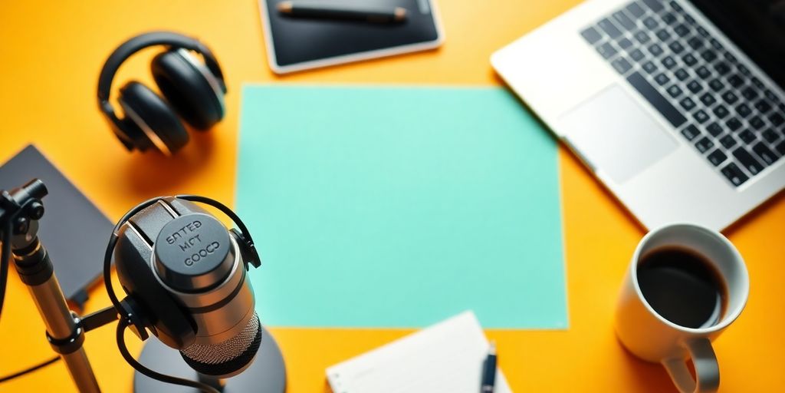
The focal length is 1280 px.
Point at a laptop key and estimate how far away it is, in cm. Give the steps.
Location: (656, 99)
Edge pixels: (630, 74), (683, 123)
Size in pixels = sqrt((683 - 630)^2 + (123 - 74)^2) = 72 px
Physical size: about 8.9 cm
Distance = focal length * physical size / size in pixels = 1280 * 8.9 / 72 = 158.2 cm
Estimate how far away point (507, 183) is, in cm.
155.3
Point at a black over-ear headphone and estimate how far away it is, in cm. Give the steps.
Location: (176, 90)
Edge pixels: (110, 124), (216, 61)
Size in pixels = sqrt((216 - 110)^2 + (124 - 61)^2) = 123 px
Physical size: about 14.1 cm
Distance = focal length * physical size / size in pixels = 1280 * 14.1 / 123 = 146.7 cm
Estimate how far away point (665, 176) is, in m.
1.530
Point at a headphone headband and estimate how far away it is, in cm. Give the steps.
Location: (140, 45)
Edge pixels: (98, 77), (203, 44)
Size in pixels = sqrt((203 - 98)^2 + (77 - 44)^2) = 110 px
Physical size: about 12.7 cm
Distance = focal length * physical size / size in pixels = 1280 * 12.7 / 110 = 147.8 cm
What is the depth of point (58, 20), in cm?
161.6
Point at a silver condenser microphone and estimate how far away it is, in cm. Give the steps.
Location: (190, 285)
Edge pixels: (146, 208), (240, 371)
Size in pixels = sqrt((240 - 146)^2 + (371 - 208)^2) = 188 px
Physical size: about 17.1 cm
Distance = focal length * physical size / size in pixels = 1280 * 17.1 / 188 = 116.4 cm
